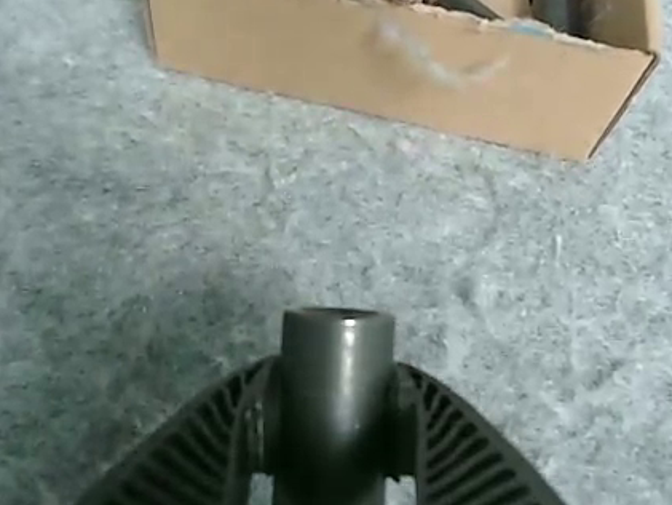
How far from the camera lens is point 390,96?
22.9 cm

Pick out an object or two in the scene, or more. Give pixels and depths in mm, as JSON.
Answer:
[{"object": "upright sleeve", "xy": [336, 363], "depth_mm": 118}]

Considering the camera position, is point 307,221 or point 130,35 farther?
point 130,35

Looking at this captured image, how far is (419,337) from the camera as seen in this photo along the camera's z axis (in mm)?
198

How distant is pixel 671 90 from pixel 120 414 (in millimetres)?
224

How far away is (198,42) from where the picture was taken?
0.226m

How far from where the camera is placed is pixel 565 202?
0.232m

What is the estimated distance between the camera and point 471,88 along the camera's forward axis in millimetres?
220

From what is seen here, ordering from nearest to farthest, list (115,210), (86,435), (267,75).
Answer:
(86,435), (115,210), (267,75)

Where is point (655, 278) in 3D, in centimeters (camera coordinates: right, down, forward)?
(9.9, 0.8, 22.0)

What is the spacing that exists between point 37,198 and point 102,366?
0.056m

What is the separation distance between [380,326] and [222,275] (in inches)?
3.53

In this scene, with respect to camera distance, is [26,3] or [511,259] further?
[26,3]

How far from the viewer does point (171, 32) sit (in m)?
0.225

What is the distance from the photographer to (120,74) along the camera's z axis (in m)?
0.236

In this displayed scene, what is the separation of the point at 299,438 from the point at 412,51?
13.3 centimetres

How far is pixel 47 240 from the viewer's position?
0.201 m

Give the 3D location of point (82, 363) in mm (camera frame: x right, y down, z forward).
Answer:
(-63, 28, 184)
